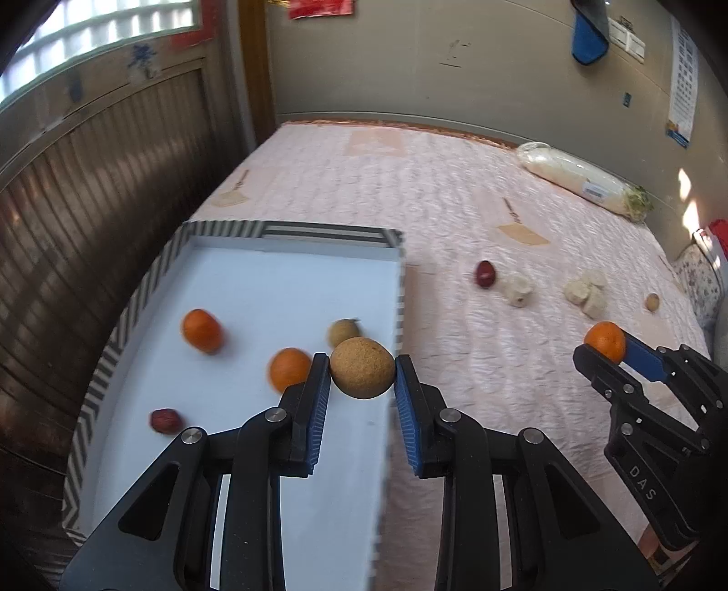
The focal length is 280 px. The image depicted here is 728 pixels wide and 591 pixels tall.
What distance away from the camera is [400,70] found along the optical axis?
1.697ft

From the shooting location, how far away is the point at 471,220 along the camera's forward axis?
1.010ft

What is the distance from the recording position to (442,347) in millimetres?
204

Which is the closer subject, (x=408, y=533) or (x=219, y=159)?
(x=408, y=533)

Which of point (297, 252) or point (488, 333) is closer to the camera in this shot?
point (488, 333)

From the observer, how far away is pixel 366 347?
0.11 m

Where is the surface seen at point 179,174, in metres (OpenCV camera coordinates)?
(-0.344, -0.233, 0.415)

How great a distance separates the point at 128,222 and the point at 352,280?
1.249 ft

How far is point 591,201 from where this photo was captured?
1.217 feet

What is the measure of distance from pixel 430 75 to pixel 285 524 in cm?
81.7

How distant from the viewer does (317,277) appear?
0.24m

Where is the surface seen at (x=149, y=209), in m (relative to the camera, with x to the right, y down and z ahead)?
(-0.358, -0.149, 0.360)

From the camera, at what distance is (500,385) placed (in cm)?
18.4

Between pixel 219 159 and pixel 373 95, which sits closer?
pixel 219 159

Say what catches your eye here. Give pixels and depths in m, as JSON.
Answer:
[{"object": "striped tray", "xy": [137, 309], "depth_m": 0.186}, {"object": "red date", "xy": [165, 421], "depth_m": 0.144}, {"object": "tan round fruit", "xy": [363, 367], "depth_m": 0.103}]

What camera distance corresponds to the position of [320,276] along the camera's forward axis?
9.57 inches

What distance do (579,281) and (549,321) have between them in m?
0.07

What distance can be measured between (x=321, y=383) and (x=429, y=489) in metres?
0.12
